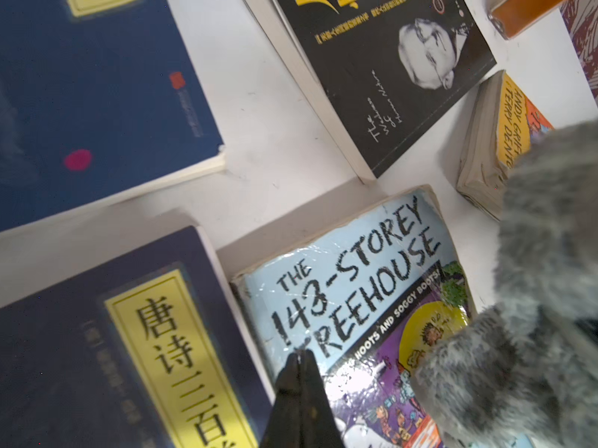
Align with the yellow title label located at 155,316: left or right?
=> left
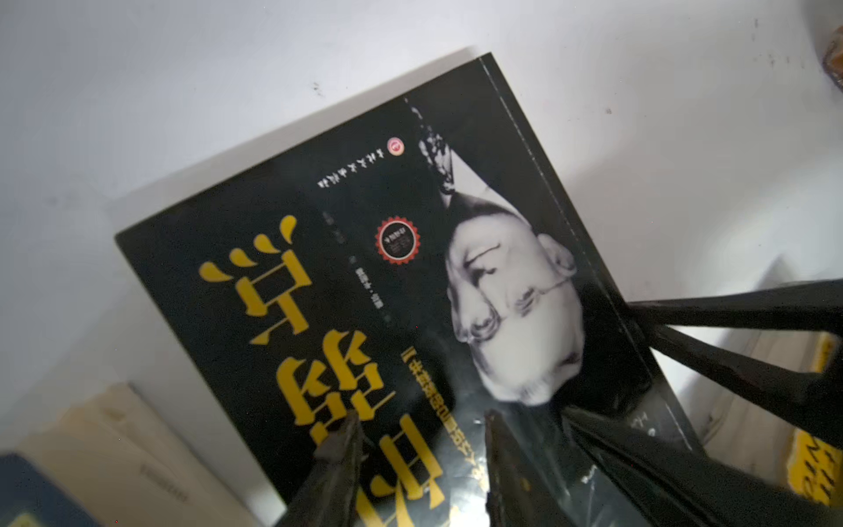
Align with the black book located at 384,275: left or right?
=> left
